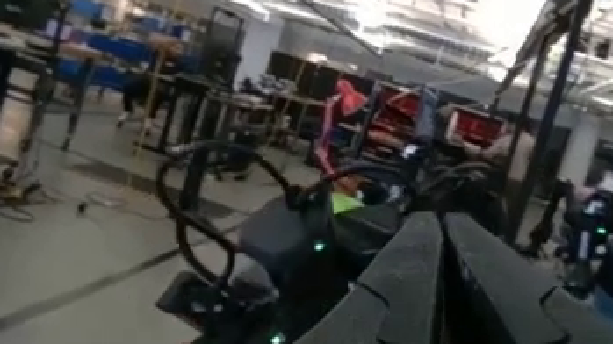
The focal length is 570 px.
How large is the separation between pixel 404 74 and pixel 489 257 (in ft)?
18.901

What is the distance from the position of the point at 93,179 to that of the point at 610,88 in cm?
470.0

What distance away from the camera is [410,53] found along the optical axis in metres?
5.621

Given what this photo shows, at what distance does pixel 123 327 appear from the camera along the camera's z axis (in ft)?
9.366

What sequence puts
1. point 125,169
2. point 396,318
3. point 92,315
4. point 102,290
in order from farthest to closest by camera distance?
point 125,169 > point 102,290 > point 92,315 > point 396,318

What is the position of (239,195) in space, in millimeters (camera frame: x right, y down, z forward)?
(-598, 215, 5491)

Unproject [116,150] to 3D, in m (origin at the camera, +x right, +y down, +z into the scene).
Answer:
(-1.850, -0.228, 5.985)

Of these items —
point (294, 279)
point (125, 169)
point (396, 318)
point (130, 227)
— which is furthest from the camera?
point (125, 169)

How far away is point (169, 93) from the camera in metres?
5.878

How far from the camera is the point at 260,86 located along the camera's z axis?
582.2 centimetres

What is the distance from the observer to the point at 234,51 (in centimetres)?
554.5

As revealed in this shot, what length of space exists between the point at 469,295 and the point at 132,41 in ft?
19.276

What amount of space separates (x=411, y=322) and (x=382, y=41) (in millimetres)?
5830

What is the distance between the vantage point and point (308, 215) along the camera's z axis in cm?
47.8

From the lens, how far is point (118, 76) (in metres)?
5.866

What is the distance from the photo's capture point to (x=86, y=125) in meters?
6.424

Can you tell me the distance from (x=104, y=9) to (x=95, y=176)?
1694 mm

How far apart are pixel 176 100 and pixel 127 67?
1.850 feet

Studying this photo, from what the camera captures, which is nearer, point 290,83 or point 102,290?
point 102,290

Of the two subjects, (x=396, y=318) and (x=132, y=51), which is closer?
(x=396, y=318)

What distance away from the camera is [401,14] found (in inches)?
218.98

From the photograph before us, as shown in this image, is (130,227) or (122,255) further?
(130,227)

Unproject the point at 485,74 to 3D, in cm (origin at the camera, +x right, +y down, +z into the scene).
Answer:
(176.9, -96.2, 539.7)
